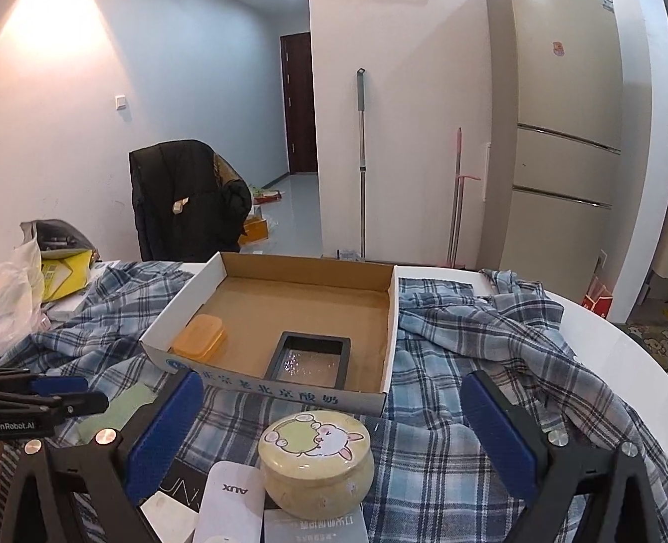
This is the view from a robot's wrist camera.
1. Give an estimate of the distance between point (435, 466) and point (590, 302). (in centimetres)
roughly 149 cm
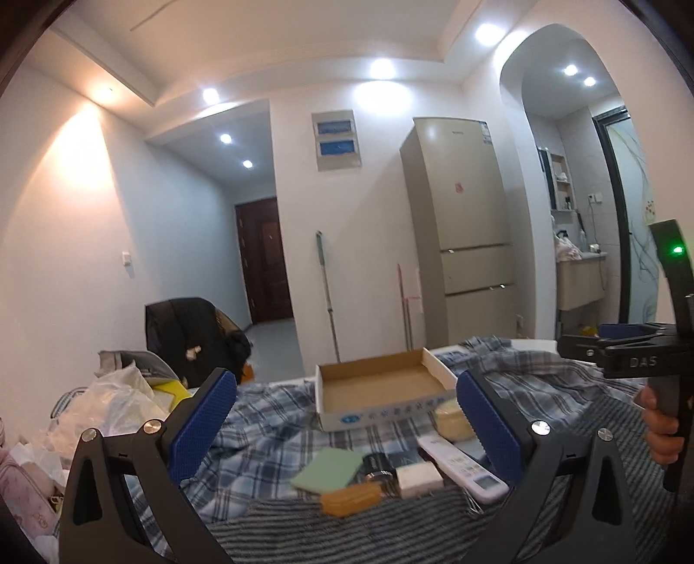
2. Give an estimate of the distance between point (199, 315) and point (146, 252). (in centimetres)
roughly 107 cm
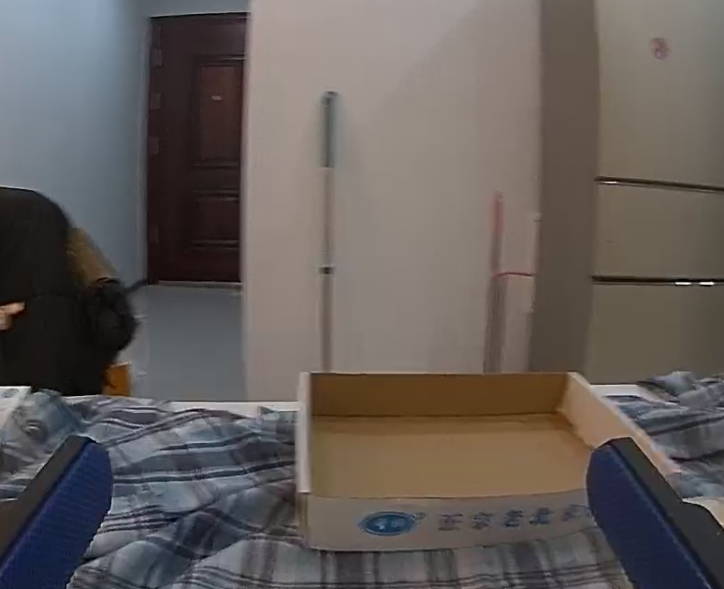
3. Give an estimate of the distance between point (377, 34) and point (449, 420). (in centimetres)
roughly 152 cm
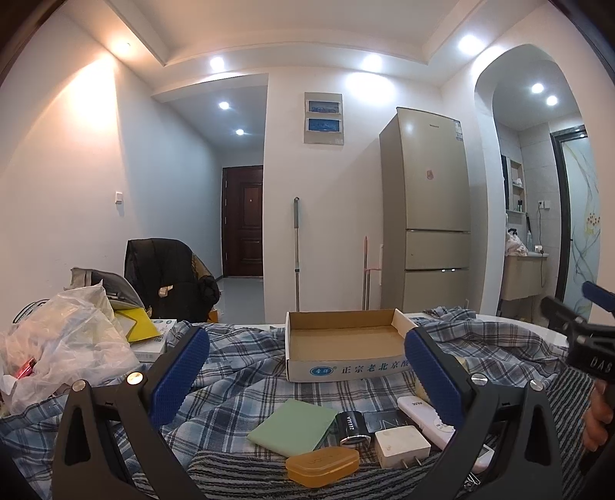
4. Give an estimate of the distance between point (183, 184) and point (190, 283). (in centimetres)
roughly 201 cm
